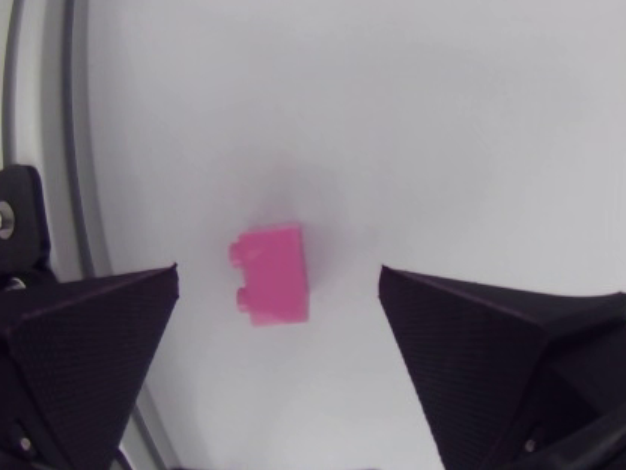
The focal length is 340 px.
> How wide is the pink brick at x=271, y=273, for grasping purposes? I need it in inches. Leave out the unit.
0.8
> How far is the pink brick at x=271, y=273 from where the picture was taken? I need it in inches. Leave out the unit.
4.2
